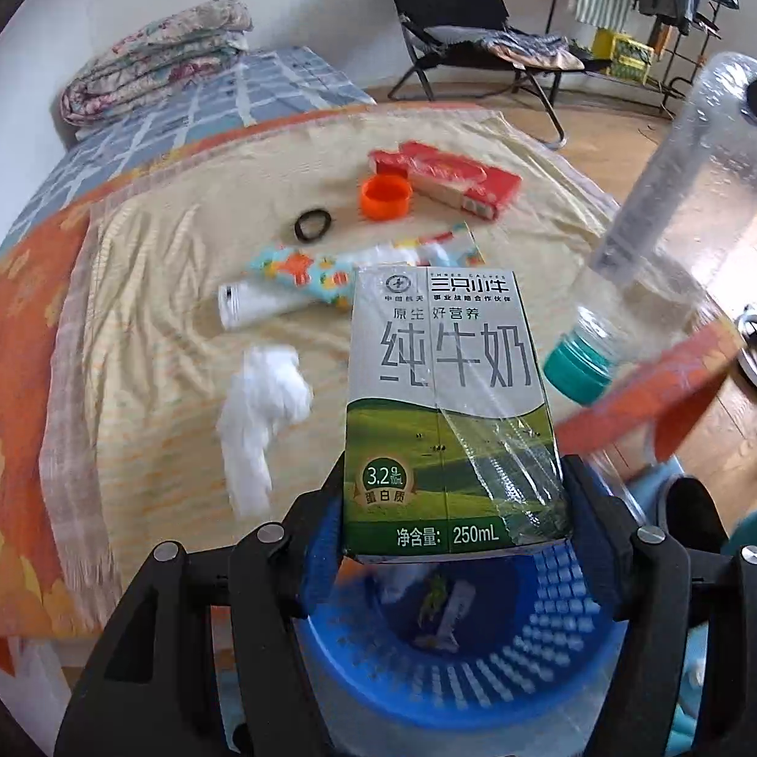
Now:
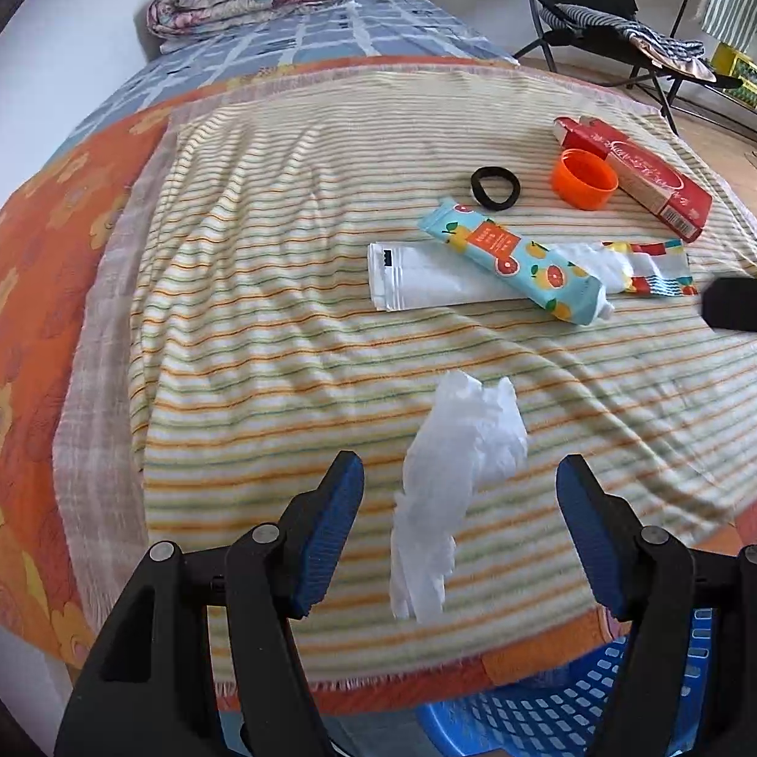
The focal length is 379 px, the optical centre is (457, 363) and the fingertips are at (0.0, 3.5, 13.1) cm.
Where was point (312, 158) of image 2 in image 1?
[190, 234]
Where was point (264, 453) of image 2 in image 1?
[164, 430]
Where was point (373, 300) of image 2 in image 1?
[222, 324]
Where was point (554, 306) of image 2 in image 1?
[337, 300]
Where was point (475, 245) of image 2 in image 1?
[282, 271]
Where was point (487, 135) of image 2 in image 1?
[320, 182]
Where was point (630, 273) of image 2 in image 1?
[414, 260]
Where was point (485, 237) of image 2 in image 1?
[290, 264]
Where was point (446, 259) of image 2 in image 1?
[266, 286]
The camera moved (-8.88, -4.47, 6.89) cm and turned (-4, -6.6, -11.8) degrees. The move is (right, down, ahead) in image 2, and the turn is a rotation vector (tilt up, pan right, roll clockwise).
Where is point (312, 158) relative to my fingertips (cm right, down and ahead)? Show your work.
Same point in image 1: (190, 234)
Lens distortion: too large to triangulate
Depth by eye ≈ 23.0 cm
Right of the camera ≈ -10.5 cm
Down from the camera ≈ -14.8 cm
From the fingertips = (right, down, depth) − fingertips = (-10.5, -14.8, 23.0) − (0.0, 3.5, 13.1) = (-10.5, -18.3, 9.9) cm
Between the fingers? no
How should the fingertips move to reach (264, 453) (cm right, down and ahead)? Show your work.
Same point in image 1: (164, 430)
Lens distortion: significant, but it mostly cancels in the depth
Corrected for the turn = (164, 430) rotated by (4, 6.6, 11.8) degrees = (225, 347)
Parallax in y = 347 − 453 = -106 px
Pixels from centre = 347 − 363 = -16 px
Depth = (focal length × move down − pixels from centre × move ahead) / parallax = (379 × (-4.47) − (-16) × 6.89) / (-106) = (-1694.13 − (-110.24)) / (-106) = -1583.89 / (-106) = 14.9 cm
Right of the camera ≈ -8.6 cm
Down from the camera ≈ 4.0 cm
From the fingertips = (right, down, depth) − fingertips = (-8.6, 4.0, 14.9) − (0.0, 3.5, 13.1) = (-8.6, 0.5, 1.8) cm
Between the fingers? no
